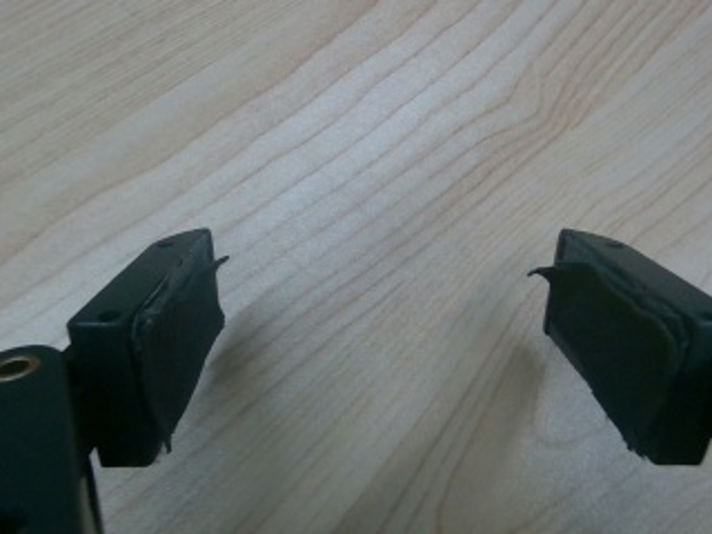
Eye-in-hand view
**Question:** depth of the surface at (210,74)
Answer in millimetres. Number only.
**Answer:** 140

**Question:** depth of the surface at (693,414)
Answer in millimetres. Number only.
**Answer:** 69

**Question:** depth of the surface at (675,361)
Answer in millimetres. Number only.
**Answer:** 66

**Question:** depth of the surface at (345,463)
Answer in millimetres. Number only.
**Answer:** 101

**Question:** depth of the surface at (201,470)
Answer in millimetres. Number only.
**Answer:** 100

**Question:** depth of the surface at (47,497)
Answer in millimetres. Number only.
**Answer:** 47

